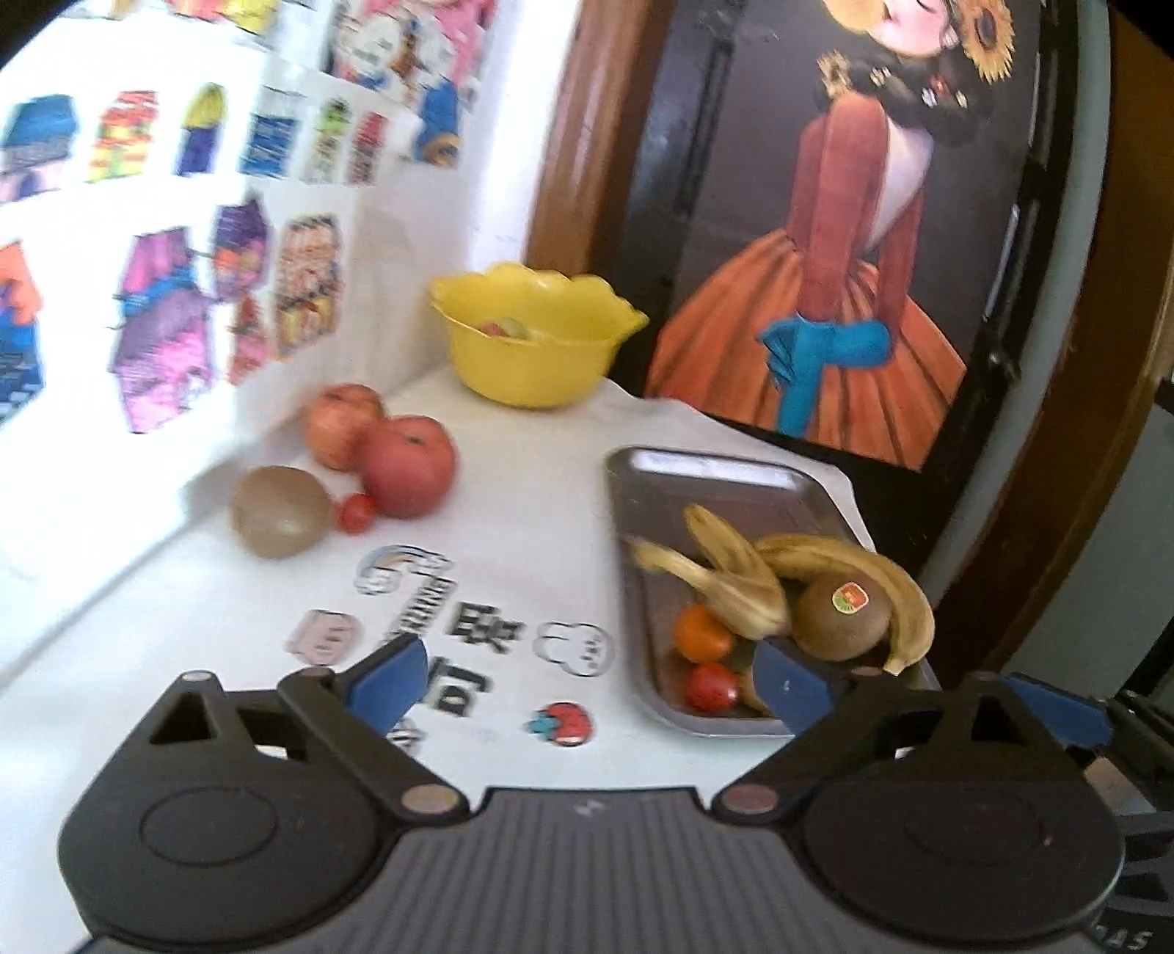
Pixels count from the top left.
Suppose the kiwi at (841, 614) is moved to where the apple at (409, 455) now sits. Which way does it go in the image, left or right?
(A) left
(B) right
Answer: A
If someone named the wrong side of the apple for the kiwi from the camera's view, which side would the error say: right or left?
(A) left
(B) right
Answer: A
